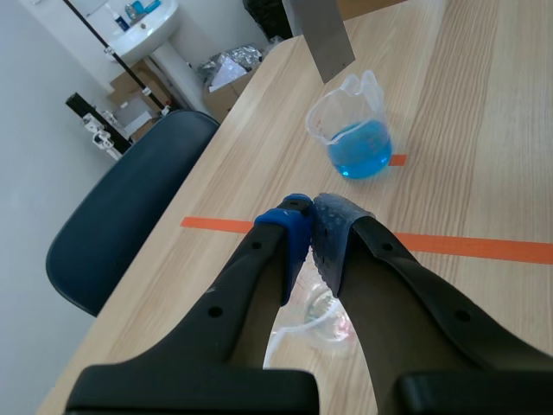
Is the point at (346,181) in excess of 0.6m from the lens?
no
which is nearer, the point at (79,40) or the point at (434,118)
the point at (434,118)
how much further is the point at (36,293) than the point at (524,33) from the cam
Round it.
0.8m
